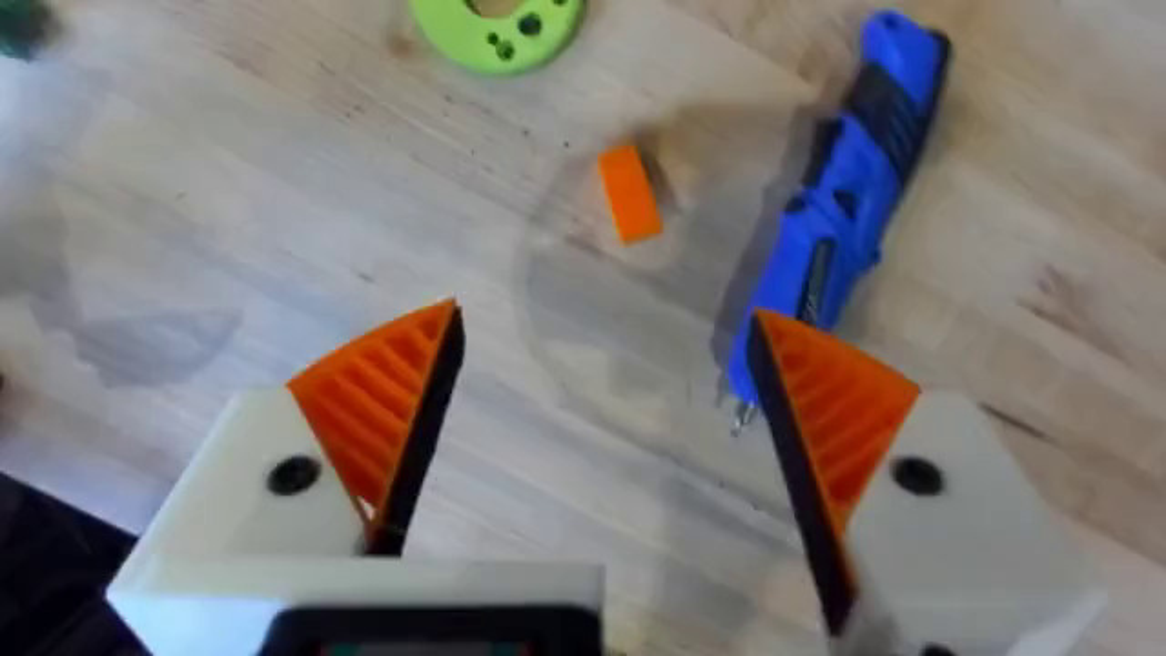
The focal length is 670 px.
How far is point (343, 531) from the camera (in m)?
0.12
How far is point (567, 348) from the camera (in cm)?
39.8
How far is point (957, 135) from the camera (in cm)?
36.2
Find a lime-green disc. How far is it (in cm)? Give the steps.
Location: (500, 46)
Opposite edges: (427, 37), (571, 37)
Apparent size = 571 - 427 = 144 px
Physical size ≈ 7.5 cm
Distance = focal length * physical size / apparent size = 670 * 7.5 / 144 = 34.9 cm
